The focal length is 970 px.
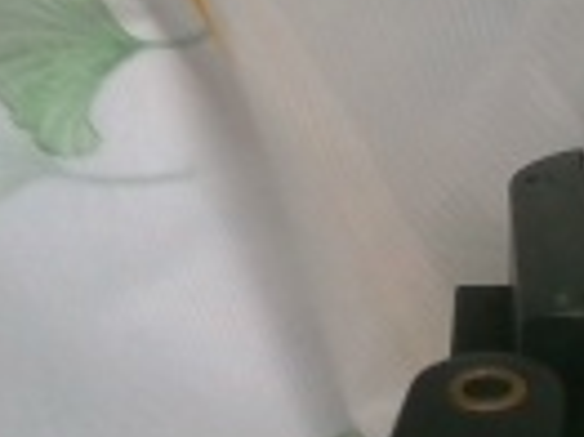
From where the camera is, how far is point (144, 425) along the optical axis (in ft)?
0.573

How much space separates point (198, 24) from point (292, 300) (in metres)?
0.069

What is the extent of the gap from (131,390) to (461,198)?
0.067m

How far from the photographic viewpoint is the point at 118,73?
21.5 centimetres

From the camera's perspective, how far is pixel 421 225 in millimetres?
163

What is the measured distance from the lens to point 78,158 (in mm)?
206

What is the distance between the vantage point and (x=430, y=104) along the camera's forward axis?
0.161 m

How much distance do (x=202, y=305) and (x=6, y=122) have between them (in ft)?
0.207

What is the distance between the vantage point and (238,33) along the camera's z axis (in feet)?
0.635

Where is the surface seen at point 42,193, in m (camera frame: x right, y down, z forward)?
(-0.047, -0.005, 0.204)

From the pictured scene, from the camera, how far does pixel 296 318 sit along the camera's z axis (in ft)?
0.582

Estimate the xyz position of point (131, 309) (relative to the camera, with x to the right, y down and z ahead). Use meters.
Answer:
(-0.028, 0.016, 0.186)

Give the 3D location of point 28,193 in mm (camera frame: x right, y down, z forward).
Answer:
(-49, -5, 204)

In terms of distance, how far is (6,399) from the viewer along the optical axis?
0.603 feet

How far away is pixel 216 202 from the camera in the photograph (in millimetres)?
194

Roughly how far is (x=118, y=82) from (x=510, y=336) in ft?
0.475
